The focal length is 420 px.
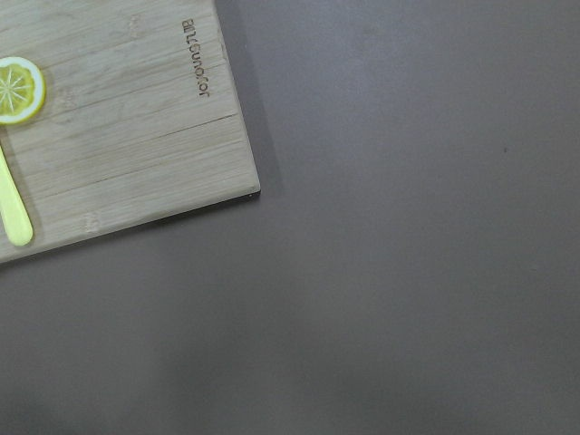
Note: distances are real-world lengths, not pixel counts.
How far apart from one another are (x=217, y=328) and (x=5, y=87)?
27.4 cm

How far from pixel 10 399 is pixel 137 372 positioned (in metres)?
0.119

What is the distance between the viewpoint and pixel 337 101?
35.2 cm

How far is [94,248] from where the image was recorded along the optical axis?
36.6cm

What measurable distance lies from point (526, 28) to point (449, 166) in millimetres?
129

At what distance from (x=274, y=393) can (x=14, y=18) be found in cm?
39.9

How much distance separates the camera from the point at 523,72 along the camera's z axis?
337 mm

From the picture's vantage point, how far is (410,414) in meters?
0.326

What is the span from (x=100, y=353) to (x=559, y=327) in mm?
372

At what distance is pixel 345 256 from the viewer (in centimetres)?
34.2

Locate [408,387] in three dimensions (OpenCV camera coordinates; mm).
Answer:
(92, 134, 328)

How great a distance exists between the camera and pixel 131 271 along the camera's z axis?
1.183ft

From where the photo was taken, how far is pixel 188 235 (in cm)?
35.7

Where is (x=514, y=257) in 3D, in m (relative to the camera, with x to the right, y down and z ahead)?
(0.174, 0.033, 0.327)

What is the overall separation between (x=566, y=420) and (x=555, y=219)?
0.151 meters

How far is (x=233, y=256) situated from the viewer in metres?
0.352

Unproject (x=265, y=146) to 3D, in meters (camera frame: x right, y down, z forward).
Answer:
(-0.022, -0.059, 0.356)

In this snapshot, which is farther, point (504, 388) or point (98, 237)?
point (98, 237)

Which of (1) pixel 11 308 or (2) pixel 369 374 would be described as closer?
(2) pixel 369 374

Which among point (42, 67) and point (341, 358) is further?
point (42, 67)

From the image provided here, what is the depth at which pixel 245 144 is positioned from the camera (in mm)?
342
